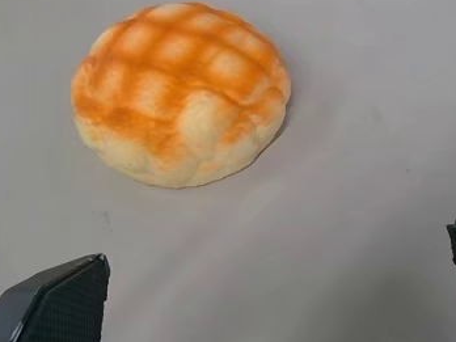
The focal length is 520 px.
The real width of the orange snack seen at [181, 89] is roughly 84 millimeters.
